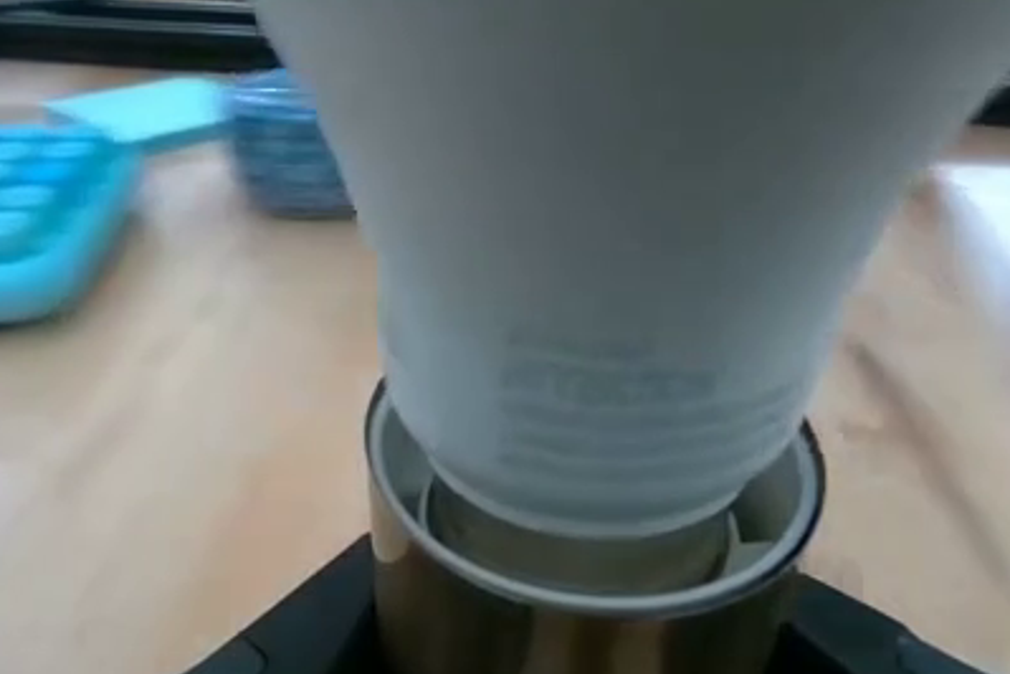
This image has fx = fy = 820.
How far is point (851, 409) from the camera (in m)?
0.214
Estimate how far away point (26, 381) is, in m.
0.211
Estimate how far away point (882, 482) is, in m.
0.191
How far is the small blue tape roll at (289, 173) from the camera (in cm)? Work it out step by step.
Physical span ≈ 5.1 cm
Edge pixels: (252, 78), (306, 217)
Span in the image = √((306 - 252)² + (217 - 78)²) = 149 px
Depth = focal length × physical span / span in the image = 820 × 5.1 / 149 = 28.1 cm
